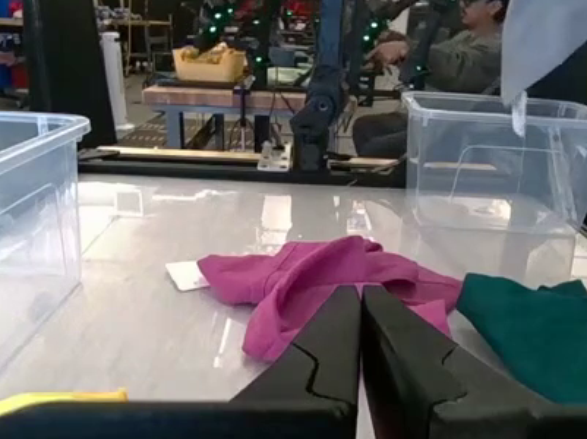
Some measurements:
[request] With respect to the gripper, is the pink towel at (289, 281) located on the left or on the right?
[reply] left
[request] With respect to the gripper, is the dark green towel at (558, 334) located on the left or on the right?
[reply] right
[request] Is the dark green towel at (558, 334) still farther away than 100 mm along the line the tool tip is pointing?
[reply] yes
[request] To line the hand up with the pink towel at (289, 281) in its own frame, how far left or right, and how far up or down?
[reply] 34 mm left and 104 mm down
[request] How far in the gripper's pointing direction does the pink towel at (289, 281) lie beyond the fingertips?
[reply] 223 mm
